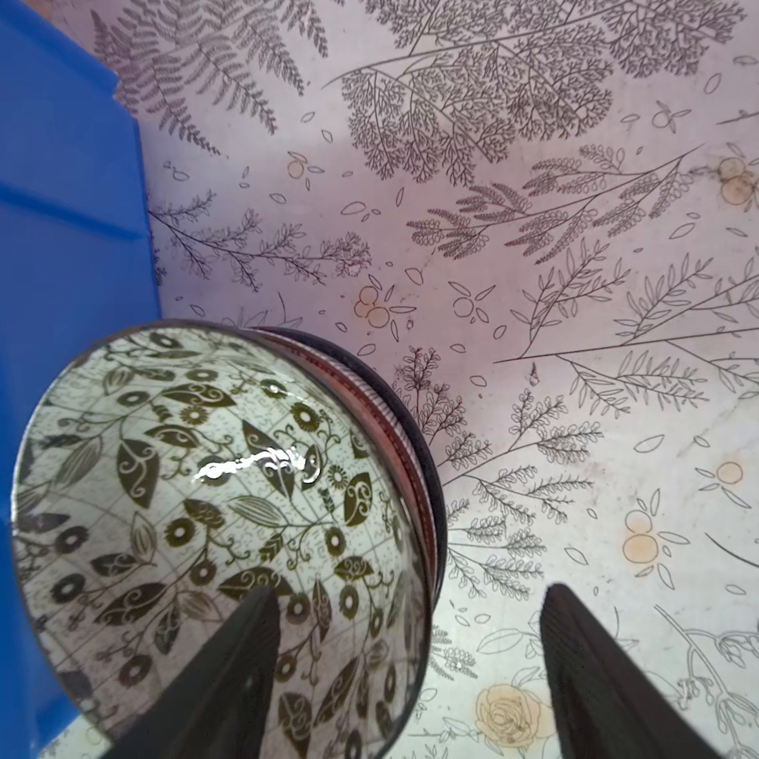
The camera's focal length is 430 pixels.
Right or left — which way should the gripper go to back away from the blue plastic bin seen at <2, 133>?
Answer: Right.
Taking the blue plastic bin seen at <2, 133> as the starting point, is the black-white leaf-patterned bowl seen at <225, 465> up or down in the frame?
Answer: Down.
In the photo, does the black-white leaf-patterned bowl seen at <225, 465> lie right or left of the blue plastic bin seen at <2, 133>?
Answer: Right.
